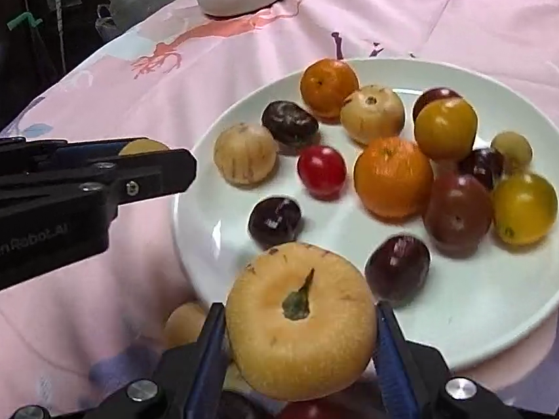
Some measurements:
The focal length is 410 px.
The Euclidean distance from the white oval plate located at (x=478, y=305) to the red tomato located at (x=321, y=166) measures 12 cm.
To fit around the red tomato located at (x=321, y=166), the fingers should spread 3 cm.
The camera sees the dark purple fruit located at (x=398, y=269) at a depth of 19 cm.
